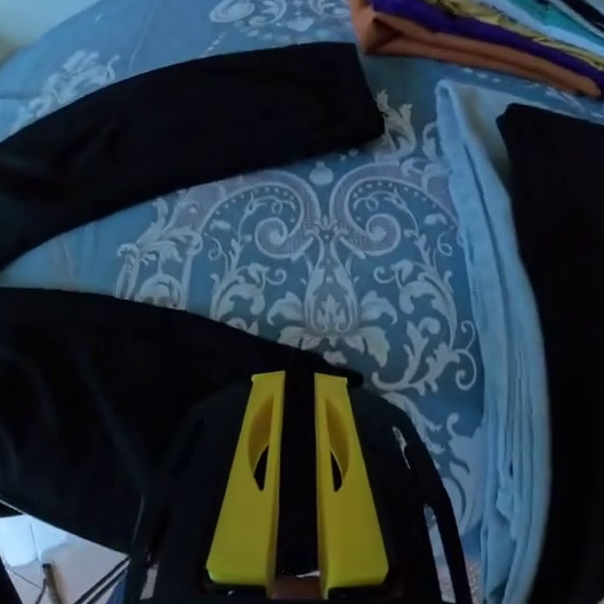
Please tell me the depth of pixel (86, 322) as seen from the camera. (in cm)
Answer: 27.3 cm
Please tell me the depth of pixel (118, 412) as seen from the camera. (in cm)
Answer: 23.7 cm
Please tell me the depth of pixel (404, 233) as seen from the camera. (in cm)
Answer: 25.9 cm
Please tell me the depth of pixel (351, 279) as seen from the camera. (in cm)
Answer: 25.3 cm
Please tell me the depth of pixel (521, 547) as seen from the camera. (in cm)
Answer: 13.0 cm
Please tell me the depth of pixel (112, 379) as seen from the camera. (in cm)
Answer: 24.8 cm
